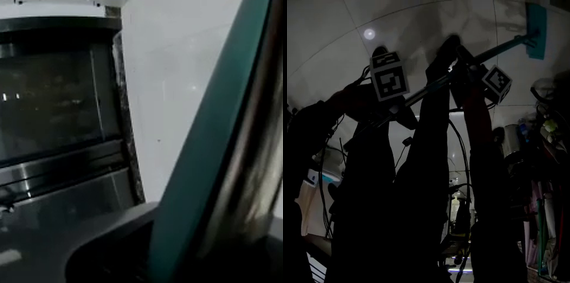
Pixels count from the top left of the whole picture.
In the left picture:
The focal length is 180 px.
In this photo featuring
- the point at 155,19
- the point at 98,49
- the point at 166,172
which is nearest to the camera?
the point at 155,19

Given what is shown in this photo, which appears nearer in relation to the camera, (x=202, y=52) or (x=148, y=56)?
(x=202, y=52)

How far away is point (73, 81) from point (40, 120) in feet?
1.003

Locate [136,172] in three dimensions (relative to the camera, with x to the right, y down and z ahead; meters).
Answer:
(-0.036, 0.217, 1.288)

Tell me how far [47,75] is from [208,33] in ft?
3.143

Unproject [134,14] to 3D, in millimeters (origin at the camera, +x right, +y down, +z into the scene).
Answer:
(-68, -686, 847)

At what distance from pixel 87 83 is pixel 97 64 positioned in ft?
0.467

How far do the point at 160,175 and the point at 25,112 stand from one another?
2.845 feet

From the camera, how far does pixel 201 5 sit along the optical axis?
465mm

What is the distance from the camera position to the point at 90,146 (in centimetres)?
120.4

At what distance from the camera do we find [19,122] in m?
1.016

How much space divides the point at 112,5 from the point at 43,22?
1.333 feet

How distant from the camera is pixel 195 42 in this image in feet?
1.744

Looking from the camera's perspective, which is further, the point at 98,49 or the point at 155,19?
the point at 98,49

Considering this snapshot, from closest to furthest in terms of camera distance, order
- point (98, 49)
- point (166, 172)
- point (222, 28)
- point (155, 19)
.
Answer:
point (222, 28)
point (155, 19)
point (166, 172)
point (98, 49)

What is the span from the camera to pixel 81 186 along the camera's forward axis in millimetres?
1210

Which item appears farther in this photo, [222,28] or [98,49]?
[98,49]

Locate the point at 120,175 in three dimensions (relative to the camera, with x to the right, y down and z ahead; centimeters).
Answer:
(-15.4, 24.5, 130.7)

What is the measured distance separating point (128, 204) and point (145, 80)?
3.043ft

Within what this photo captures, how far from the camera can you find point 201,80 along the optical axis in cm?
55.4

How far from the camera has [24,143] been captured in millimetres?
1047

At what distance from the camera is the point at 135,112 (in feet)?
3.445

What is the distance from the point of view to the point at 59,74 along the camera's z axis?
1.046 meters
